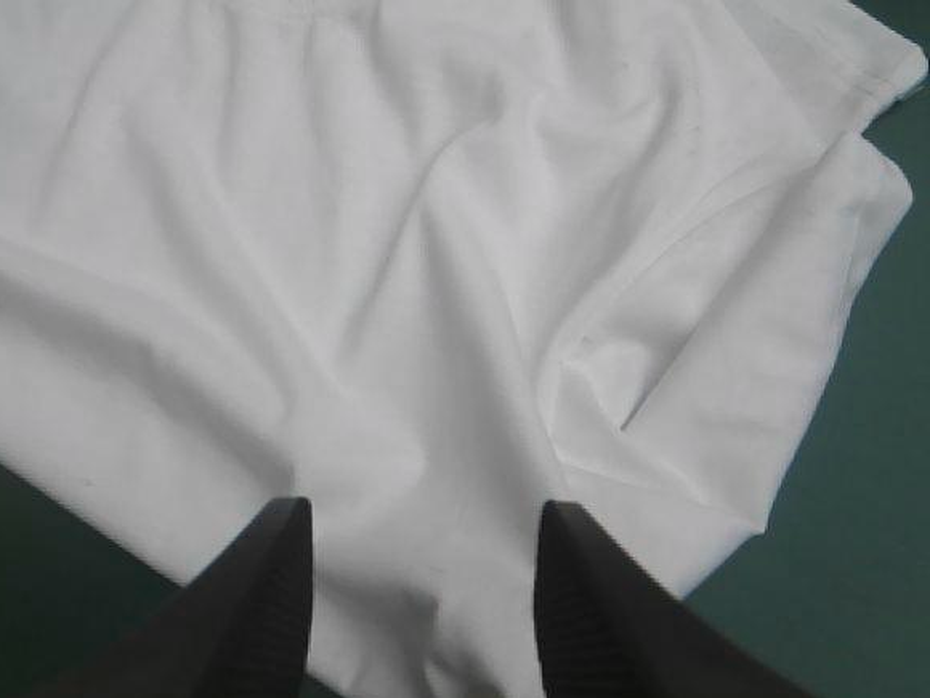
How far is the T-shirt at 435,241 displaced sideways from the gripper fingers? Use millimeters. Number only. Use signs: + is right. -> +5
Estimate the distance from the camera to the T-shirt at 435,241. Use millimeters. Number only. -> 289
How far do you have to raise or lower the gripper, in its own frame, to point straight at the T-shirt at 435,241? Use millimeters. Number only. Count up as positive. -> +8
